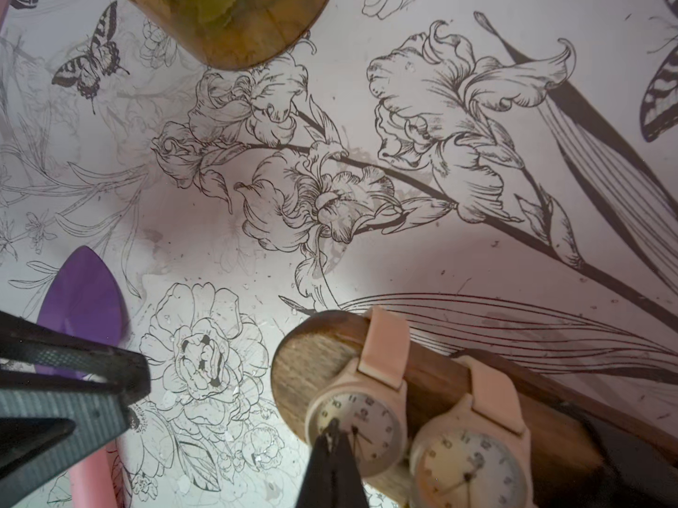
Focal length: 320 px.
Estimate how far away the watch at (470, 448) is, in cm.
8.5
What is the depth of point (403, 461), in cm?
10.2
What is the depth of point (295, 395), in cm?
11.8
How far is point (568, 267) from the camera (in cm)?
16.2
